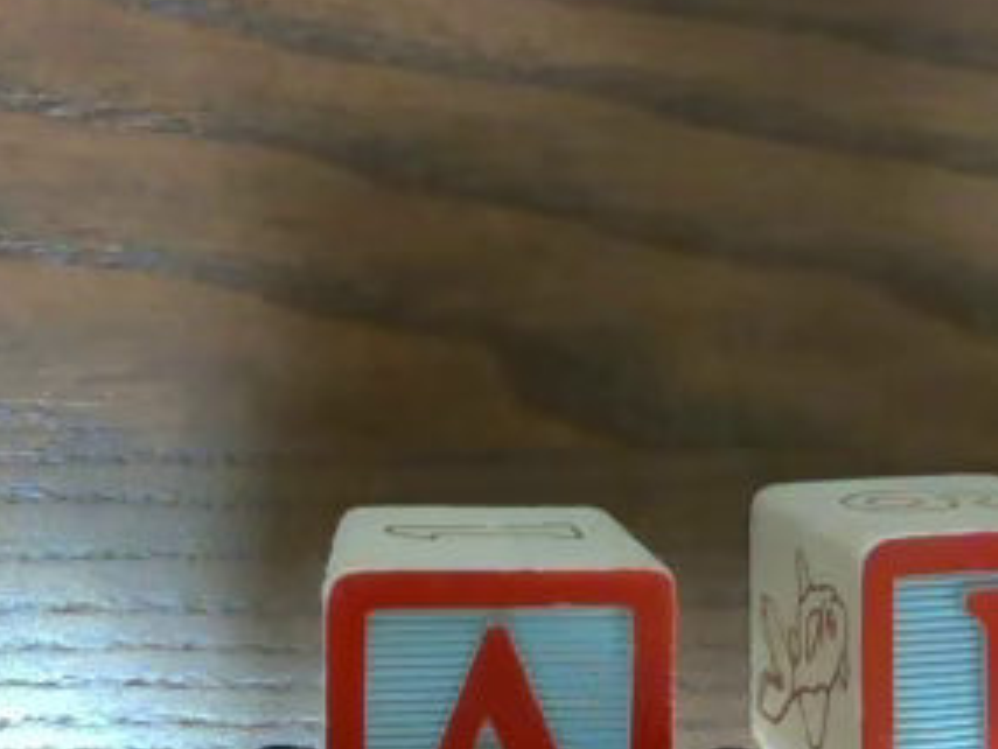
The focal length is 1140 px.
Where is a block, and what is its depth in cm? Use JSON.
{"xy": [499, 603], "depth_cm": 9.1}
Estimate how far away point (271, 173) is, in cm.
11.9
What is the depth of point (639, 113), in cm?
12.2
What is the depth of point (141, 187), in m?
0.117
